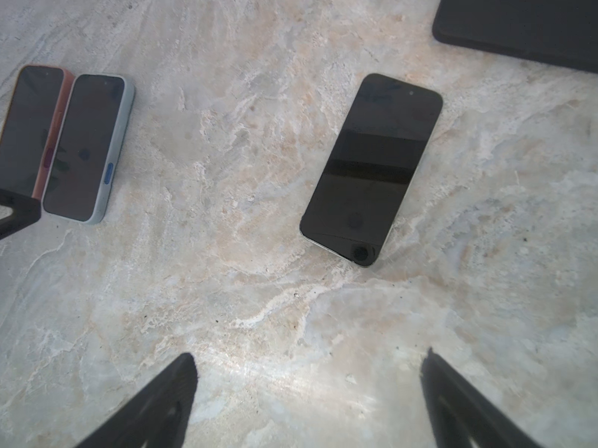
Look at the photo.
Looking at the image, the black phone case near [583, 34] is positioned relative to the pink phone near [37, 108] in this vertical direction: up.
Pushing the pink phone near [37, 108] to the black phone case near [583, 34] moves it, in depth from the camera, closer
The black phone case near [583, 34] sits, compared with the pink phone near [37, 108], to the right in the photo.
